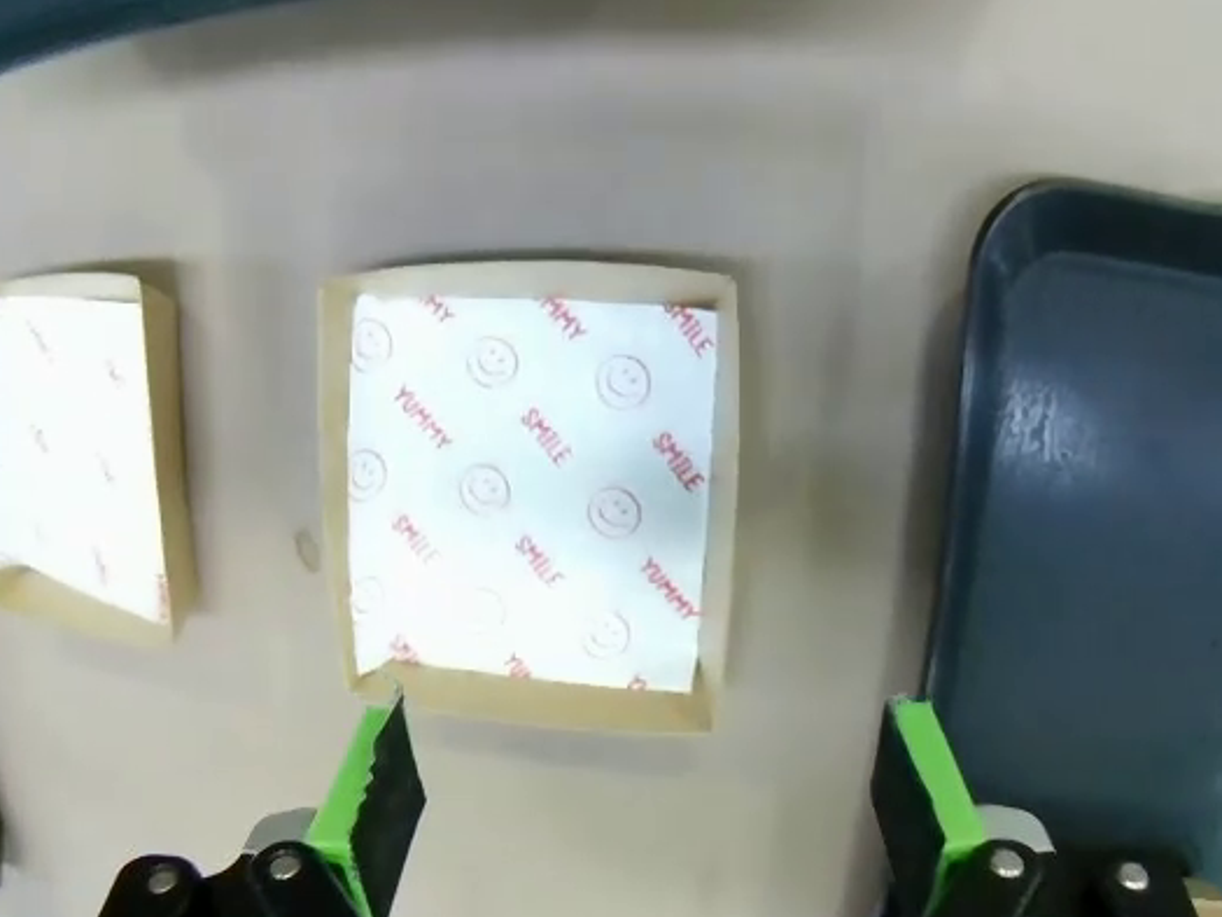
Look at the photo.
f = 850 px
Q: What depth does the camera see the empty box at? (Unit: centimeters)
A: around 28.5 centimeters
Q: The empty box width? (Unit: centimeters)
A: around 14.0 centimeters
